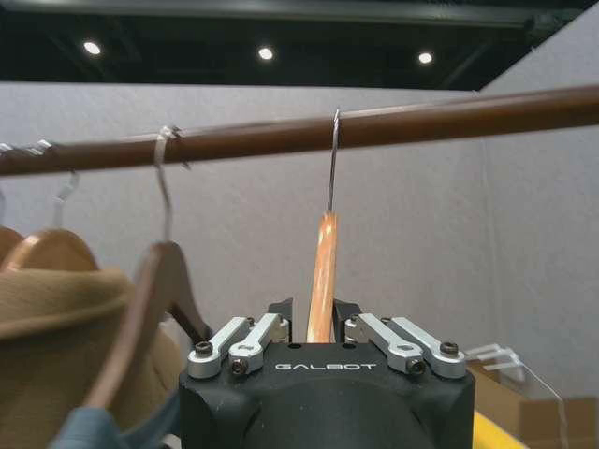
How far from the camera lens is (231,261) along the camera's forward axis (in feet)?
3.454

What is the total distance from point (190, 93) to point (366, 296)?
0.779 meters

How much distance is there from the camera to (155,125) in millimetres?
1057

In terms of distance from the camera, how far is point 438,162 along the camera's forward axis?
3.658 feet

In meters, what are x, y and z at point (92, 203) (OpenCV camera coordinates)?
(-0.575, -0.066, 1.034)

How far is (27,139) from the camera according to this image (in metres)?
1.031

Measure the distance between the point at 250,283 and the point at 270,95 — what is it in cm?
55.7

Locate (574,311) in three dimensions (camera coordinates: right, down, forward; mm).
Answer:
(673, 206, 875)

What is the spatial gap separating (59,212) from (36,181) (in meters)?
0.106

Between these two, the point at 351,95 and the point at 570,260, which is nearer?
the point at 570,260

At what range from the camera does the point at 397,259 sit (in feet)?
3.543

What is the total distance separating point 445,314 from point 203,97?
957 millimetres

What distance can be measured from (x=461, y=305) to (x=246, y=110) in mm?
861

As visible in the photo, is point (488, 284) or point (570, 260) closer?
point (570, 260)

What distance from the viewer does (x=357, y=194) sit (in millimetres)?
1085

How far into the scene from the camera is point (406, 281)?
42.39 inches

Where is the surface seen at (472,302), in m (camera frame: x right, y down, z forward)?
(0.530, 0.228, 1.091)

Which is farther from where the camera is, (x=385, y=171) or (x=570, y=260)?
(x=385, y=171)

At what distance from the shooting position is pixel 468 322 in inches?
42.82

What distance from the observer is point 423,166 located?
111.0 centimetres

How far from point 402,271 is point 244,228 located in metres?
0.479
